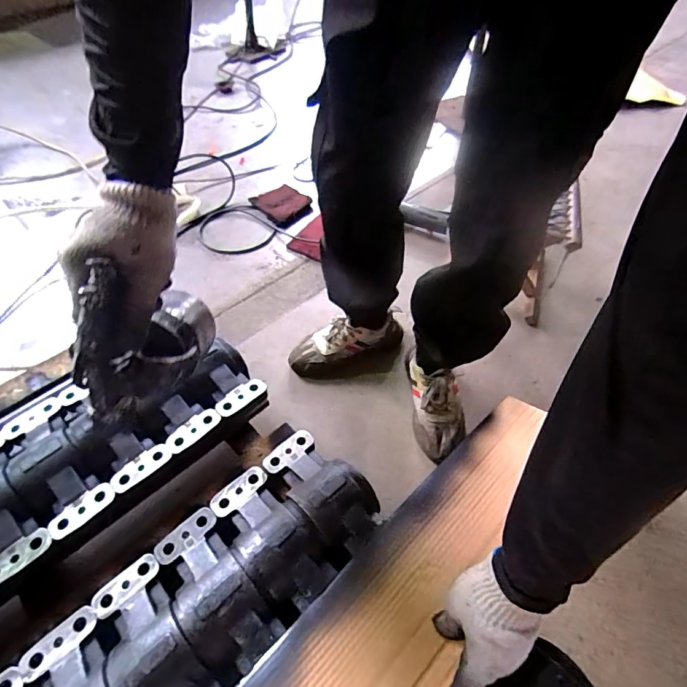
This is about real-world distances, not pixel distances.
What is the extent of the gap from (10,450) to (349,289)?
0.577 metres

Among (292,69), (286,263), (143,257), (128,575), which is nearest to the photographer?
(143,257)

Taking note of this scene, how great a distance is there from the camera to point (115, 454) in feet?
1.950

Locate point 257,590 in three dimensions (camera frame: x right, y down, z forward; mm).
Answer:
(-102, 290, 496)

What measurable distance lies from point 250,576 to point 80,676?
0.643 feet

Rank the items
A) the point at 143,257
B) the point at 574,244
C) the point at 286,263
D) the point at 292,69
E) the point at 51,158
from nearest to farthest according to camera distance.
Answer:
the point at 143,257, the point at 574,244, the point at 286,263, the point at 51,158, the point at 292,69

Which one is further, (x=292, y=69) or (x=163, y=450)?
(x=292, y=69)

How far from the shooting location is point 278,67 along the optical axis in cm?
188.9

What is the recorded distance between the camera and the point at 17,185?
3.984 feet

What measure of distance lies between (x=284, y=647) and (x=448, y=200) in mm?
1259

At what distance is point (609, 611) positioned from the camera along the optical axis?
2.173 ft

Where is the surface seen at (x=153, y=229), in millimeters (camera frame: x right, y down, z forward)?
(-165, -99, 365)

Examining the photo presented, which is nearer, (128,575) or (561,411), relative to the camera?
(561,411)

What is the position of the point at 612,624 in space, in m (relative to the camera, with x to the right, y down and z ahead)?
(0.417, 0.435, 0.652)

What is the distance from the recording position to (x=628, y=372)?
0.242 metres

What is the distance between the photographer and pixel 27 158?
4.285 feet

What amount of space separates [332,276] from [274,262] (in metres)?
0.407

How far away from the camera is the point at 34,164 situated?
1.290 metres

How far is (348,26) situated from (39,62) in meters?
1.816

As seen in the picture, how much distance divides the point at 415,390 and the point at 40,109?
1.674 metres

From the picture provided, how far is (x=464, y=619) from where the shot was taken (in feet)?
1.311

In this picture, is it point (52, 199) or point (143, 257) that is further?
point (52, 199)

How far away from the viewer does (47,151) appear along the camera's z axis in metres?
1.338
